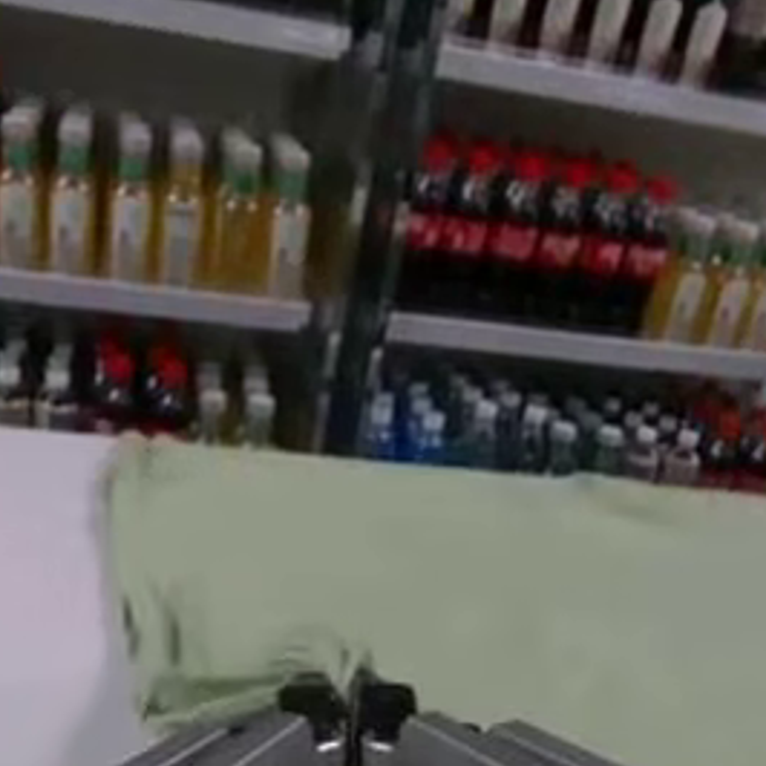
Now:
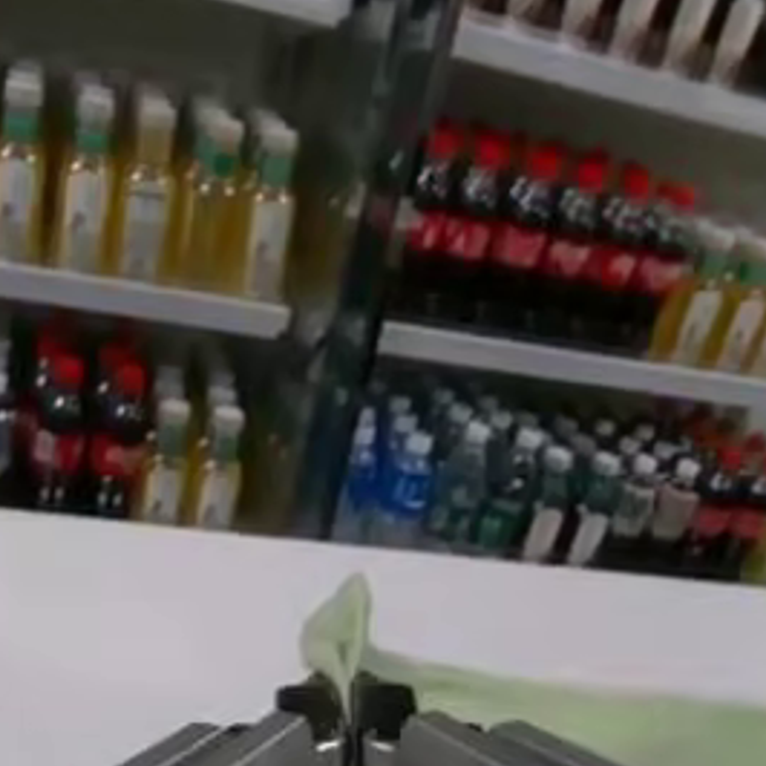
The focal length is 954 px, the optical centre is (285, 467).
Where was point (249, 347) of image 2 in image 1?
[278, 341]
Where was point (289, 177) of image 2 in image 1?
[304, 191]
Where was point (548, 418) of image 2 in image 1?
[559, 398]
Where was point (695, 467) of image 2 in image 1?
[695, 437]
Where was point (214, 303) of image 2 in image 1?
[243, 304]
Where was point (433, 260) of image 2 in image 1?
[435, 257]
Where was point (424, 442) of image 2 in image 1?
[438, 420]
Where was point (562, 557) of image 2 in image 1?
hidden
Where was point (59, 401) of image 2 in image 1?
[113, 394]
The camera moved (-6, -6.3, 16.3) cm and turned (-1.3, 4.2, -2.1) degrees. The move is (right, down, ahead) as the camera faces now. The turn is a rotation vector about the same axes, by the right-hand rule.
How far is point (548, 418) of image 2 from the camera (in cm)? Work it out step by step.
Match in image 1: (559, 398)
Lens distortion: small
Corrected for the turn = (559, 398) rotated by (1.3, -4.2, 2.1) degrees = (488, 386)
Shift in x = 488 − 548 = -60 px
Pixels from centre = 488 − 285 = 203 px
Depth = (focal length × move right − pixels from centre × move ahead) ÷ shift = (954 × (-6) − 203 × 16.3) ÷ (-60) = (-5724 − 3308.9) ÷ (-60) = -9032.9 ÷ (-60) = 150.5 cm
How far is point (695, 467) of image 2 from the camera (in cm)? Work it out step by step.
Match in image 1: (695, 437)
Lens distortion: small
Corrected for the turn = (695, 437) rotated by (1.3, -4.2, 2.1) degrees = (616, 430)
Shift in x = 616 − 695 = -79 px
Pixels from centre = 616 − 285 = 331 px
Depth = (focal length × move right − pixels from centre × move ahead) ÷ shift = (954 × (-6) − 331 × 16.3) ÷ (-79) = (-5724 − 5395.3) ÷ (-79) = -11119.3 ÷ (-79) = 140.8 cm
